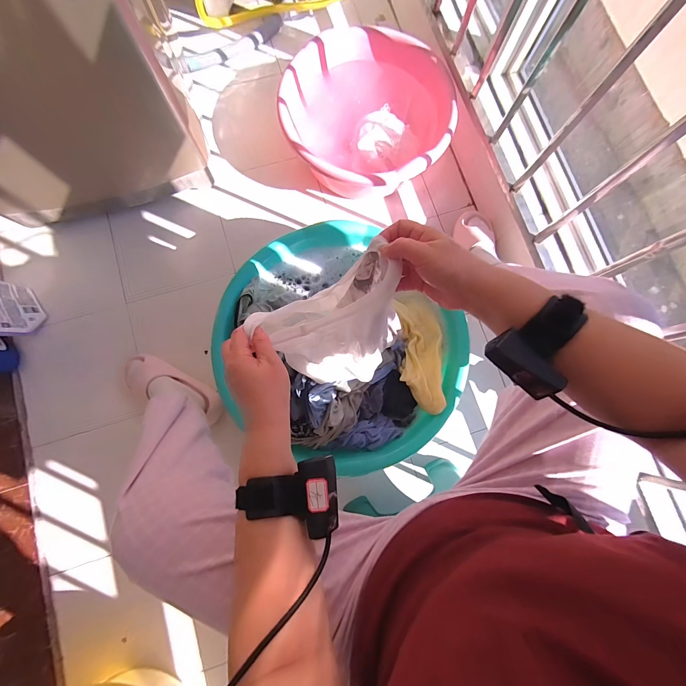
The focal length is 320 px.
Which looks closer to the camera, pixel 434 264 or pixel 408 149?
pixel 434 264

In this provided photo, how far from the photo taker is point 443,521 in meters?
0.38

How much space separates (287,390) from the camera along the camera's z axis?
358mm

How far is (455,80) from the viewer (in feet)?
2.60

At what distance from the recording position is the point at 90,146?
2.779 feet

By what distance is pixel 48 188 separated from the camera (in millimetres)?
753

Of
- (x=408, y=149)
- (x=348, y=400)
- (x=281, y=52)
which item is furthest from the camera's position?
(x=281, y=52)

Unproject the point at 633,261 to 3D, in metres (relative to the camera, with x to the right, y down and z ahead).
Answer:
(0.468, -0.131, 0.521)

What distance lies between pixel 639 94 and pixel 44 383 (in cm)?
175.1

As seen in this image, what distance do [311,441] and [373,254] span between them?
40.0cm

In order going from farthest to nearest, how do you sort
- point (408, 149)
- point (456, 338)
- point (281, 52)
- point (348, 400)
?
point (281, 52) > point (408, 149) > point (456, 338) > point (348, 400)

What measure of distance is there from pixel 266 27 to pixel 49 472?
1.41m

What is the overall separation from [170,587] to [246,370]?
259mm

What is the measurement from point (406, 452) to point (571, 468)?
32.3 centimetres

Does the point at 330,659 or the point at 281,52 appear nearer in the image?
the point at 330,659

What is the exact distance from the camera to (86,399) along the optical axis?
824mm

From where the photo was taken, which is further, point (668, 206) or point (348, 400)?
point (668, 206)

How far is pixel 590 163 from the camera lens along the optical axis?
3.288 feet

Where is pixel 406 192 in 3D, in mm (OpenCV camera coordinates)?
(186, -441, 945)

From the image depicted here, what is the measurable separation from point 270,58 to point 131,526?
127.0 centimetres

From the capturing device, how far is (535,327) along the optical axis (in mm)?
297

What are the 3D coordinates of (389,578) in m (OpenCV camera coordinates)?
(0.051, 0.254, 0.349)

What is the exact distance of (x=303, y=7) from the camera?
1029mm
